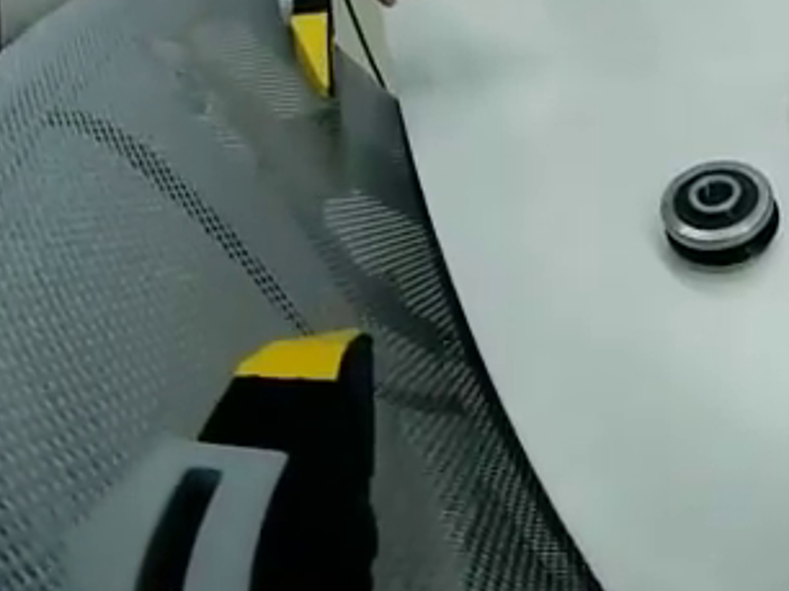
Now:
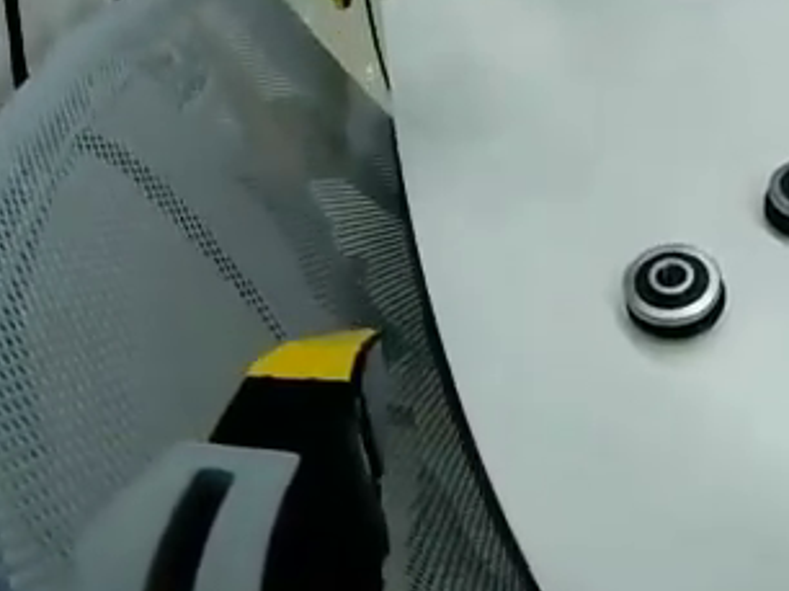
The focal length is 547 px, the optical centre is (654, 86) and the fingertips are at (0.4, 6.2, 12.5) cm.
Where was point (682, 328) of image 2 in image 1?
[729, 251]
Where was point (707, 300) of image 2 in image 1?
[757, 217]
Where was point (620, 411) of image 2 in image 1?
[668, 352]
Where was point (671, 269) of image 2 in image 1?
[714, 187]
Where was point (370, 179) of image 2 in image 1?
[377, 166]
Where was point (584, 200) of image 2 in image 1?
[607, 135]
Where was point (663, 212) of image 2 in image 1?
[695, 136]
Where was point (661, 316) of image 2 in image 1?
[705, 238]
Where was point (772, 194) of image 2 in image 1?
out of view
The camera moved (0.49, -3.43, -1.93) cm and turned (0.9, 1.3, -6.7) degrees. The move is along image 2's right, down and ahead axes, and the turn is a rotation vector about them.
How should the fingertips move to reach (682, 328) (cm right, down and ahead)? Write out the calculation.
In image 1: (729, 251)
Lens distortion: too large to triangulate
Depth ≈ 20.4 cm
Right of the camera ≈ 1.1 cm
Down from the camera ≈ 9.7 cm
From the fingertips = (right, down, depth) - fingertips = (1.1, 9.7, 20.4) - (0.4, 6.2, 12.5) = (0.7, 3.5, 7.9) cm
Would closing now pinch that exact spot? no
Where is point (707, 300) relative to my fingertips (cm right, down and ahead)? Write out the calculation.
In image 1: (757, 217)
Lens distortion: too large to triangulate
Depth ≈ 20.9 cm
Right of the camera ≈ 2.2 cm
Down from the camera ≈ 8.7 cm
From the fingertips = (right, down, depth) - fingertips = (2.2, 8.7, 20.9) - (0.4, 6.2, 12.5) = (1.8, 2.5, 8.4) cm
Would closing now pinch that exact spot? no
